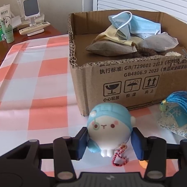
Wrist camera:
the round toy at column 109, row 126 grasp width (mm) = 40
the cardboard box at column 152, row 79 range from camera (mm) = 176
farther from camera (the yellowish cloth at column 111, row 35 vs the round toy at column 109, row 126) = yellowish cloth
